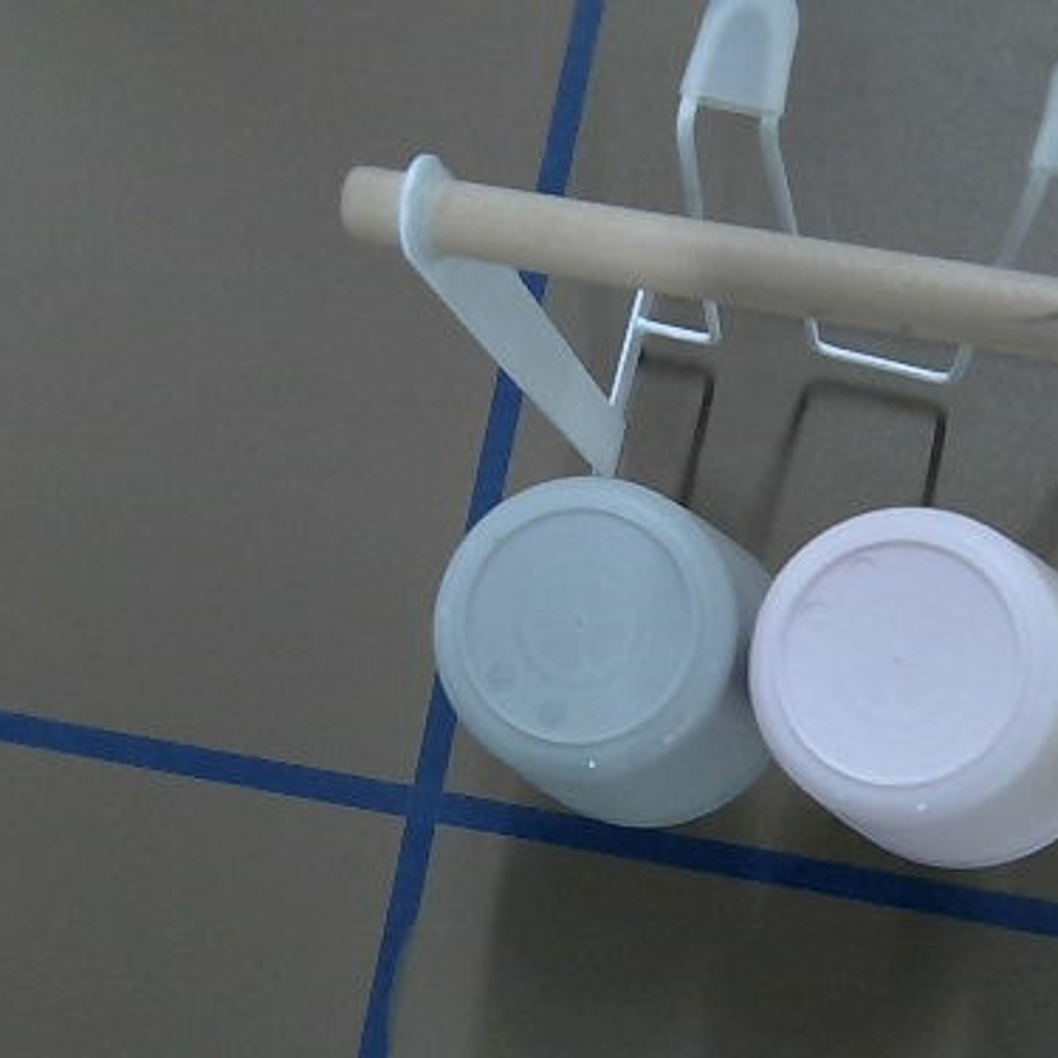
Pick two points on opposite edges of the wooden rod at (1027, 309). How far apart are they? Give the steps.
Actual size ≈ 1.3 cm
Endpoints: (1020, 353), (1033, 275)
Apparent size = √((1033 - 1020)² + (353 - 275)²) = 79 px
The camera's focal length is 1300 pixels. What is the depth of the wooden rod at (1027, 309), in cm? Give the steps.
Distance = focal length · actual size / apparent size = 1300 · 1.3 / 79 = 21.4 cm
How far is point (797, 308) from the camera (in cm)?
22.9
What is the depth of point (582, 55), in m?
0.425
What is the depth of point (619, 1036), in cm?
38.7
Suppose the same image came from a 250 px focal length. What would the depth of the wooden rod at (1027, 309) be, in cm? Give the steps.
Distance = focal length · actual size / apparent size = 250 · 1.3 / 79 = 4.1 cm
